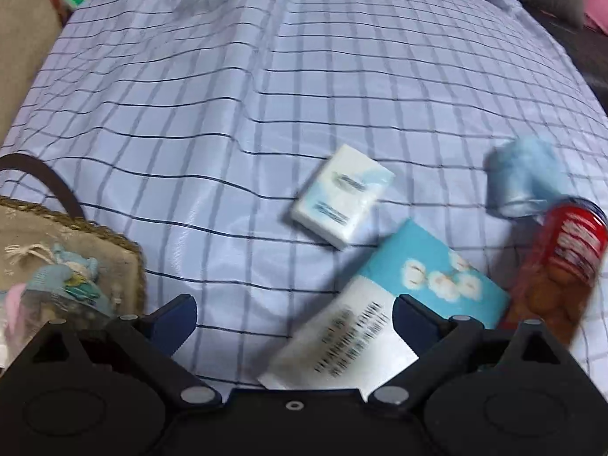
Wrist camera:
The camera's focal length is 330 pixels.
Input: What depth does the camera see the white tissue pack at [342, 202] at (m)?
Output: about 0.247 m
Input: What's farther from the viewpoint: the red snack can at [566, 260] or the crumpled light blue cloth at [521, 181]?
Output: the crumpled light blue cloth
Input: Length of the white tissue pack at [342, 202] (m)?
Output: about 0.076 m
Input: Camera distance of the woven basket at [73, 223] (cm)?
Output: about 16.2 cm
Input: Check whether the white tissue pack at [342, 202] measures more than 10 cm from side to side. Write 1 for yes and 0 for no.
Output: 0
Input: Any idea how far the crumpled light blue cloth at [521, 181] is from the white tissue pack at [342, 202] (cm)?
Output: about 17.3 cm
